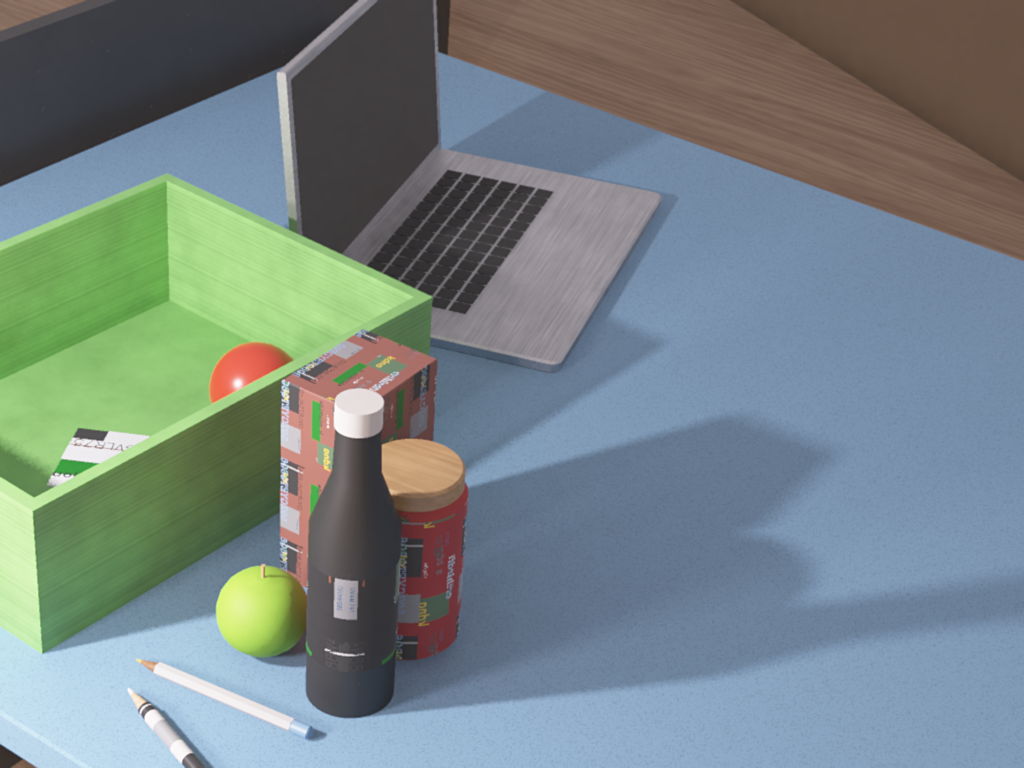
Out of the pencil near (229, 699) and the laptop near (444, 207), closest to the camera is the pencil.
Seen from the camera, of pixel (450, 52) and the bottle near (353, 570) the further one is pixel (450, 52).
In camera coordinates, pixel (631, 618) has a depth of 1.47 m.
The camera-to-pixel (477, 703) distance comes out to 1.38 m.
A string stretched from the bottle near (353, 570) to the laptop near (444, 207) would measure 0.73 m.
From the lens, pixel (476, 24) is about 4.37 m away.
